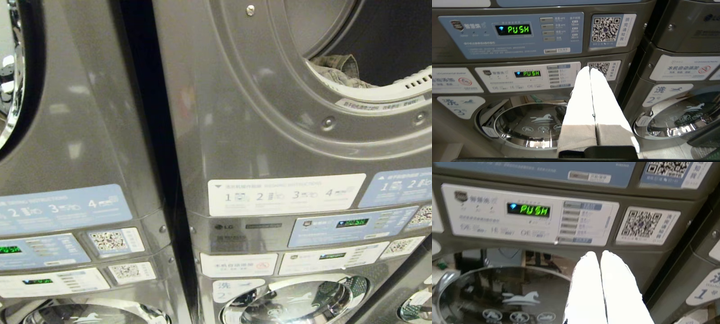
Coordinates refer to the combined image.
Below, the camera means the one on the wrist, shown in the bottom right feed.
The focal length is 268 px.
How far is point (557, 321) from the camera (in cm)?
78.0
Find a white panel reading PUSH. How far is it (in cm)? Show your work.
Location: (529, 210)
Opposite edges: (447, 209), (611, 226)
Apparent span = sqrt((611 - 447)^2 + (226 - 209)^2) = 165 px
Actual span ≈ 27.6 cm
Depth = focal length * actual span / apparent span = 268 * 27.6 / 165 = 44.8 cm
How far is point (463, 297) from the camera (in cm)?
66.2
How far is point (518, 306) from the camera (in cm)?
71.0
